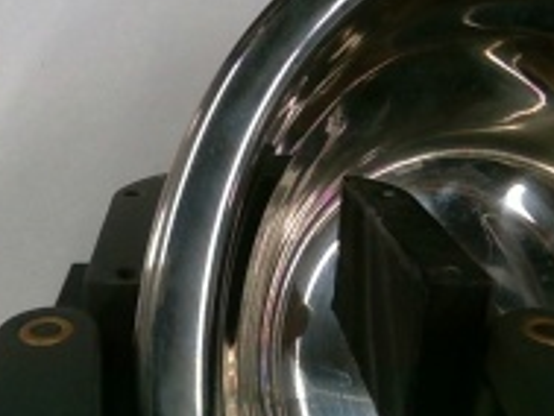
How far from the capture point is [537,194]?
0.116 metres

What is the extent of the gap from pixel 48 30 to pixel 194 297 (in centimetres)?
7.4

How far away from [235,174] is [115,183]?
0.053 m

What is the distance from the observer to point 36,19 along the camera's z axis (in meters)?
0.113

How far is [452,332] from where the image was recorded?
0.068 metres

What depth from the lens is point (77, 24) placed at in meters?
0.116

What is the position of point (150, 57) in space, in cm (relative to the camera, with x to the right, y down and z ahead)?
(-2.4, -2.9, 12.0)

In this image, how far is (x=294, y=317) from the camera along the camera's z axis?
0.322ft

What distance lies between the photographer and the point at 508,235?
114 millimetres

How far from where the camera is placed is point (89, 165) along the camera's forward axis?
112mm

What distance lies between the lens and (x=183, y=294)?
0.206 feet

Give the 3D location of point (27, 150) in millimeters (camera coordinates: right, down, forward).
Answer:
(-44, -10, 108)

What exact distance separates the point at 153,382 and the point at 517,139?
78 mm

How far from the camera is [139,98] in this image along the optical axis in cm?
11.8

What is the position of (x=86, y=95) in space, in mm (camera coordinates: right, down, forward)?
(-35, -21, 114)

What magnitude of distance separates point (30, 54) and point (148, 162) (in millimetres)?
29

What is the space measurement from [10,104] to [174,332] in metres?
0.067
